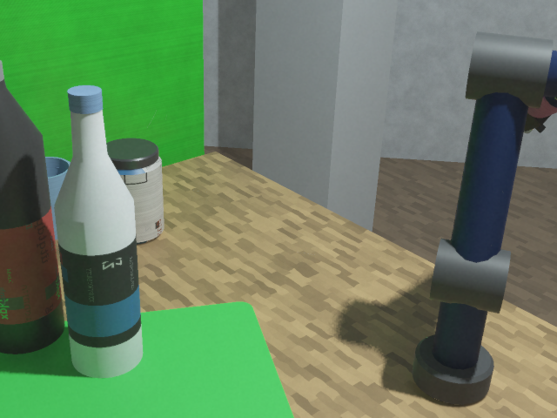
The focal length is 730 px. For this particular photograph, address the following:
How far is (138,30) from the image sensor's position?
117.6cm

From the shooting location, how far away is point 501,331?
34.08 inches

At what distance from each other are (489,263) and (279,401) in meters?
0.25

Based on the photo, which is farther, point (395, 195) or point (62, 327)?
point (395, 195)

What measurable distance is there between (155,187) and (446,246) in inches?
17.25

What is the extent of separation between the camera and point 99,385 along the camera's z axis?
0.75m

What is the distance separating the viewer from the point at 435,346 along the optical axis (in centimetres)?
75.7

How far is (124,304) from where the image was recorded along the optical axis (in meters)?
0.74

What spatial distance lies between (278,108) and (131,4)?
1.19 meters

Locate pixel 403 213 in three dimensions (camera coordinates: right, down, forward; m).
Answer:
(0.465, 0.018, 2.711)

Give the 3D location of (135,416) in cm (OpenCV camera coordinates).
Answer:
(-14.1, 20.4, 71.6)

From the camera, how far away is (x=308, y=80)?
2178 millimetres

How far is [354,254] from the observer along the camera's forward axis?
1.01 meters

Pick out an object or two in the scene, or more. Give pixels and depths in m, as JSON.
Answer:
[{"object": "bottle", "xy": [97, 249], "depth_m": 0.693}]

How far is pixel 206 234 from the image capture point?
1.04m

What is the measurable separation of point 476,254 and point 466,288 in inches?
1.34

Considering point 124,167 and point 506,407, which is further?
point 124,167

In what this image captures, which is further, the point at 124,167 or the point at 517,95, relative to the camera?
the point at 124,167
